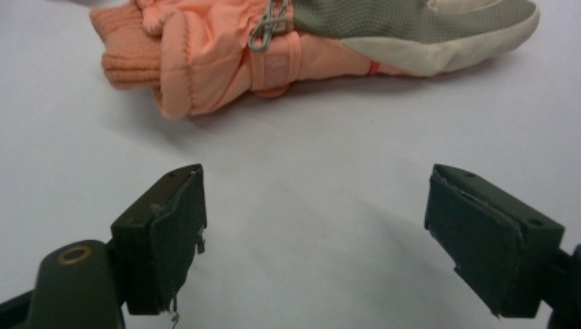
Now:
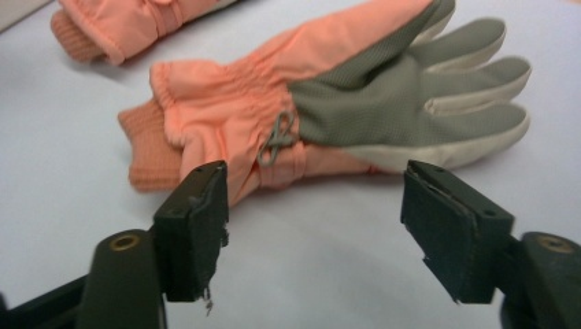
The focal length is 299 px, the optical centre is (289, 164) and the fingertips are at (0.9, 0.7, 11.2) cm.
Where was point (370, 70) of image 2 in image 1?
out of view
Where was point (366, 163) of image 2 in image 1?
[367, 60]
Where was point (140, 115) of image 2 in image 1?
[115, 13]
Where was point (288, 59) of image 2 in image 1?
out of view
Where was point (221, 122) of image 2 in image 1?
[206, 8]
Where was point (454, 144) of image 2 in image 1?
[460, 39]
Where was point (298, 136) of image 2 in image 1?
[292, 21]
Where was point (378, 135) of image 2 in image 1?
[379, 24]
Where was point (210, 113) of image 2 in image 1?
[194, 1]
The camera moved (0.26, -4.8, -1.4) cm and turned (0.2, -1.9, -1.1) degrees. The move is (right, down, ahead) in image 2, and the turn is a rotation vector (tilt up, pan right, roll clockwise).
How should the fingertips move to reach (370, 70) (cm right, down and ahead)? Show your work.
In image 1: out of view, so can't triangulate
Depth ≈ 15.8 cm
Right of the camera = (x − centre x) × depth / focal length = (370 − 289) × 15.8 / 299 = 4.3 cm
Down from the camera = (y − centre y) × depth / focal length = (70 − 164) × 15.8 / 299 = -5.0 cm
From the fingertips = (right, down, depth) − fingertips = (4.3, -5.0, 15.8) − (0.9, 0.7, 11.2) = (3.4, -5.7, 4.6) cm
Between the fingers? no
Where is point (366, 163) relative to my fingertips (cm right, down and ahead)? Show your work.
In image 1: (367, 60)
Lens distortion: small
Corrected for the turn = (367, 60) rotated by (-0.2, 1.9, 1.1) degrees = (380, 62)
Shift in y = 62 − 163 = -101 px
Pixels from centre = 62 − 164 = -102 px
Depth = (focal length × move down − pixels from centre × move ahead) / shift = (299 × (-4.8) − (-102) × (-1.4)) / (-101) = (-1435.2 − 142.8) / (-101) = -1578 / (-101) = 15.6 cm
Right of the camera = (x − centre x) × depth / focal length = (366 − 289) × 15.6 / 299 = 4.0 cm
Down from the camera = (y − centre y) × depth / focal length = (163 − 164) × 15.6 / 299 = -0.1 cm
From the fingertips = (right, down, depth) − fingertips = (4.0, -0.1, 15.6) − (0.9, 0.7, 11.2) = (3.1, -0.8, 4.4) cm
Between the fingers? no
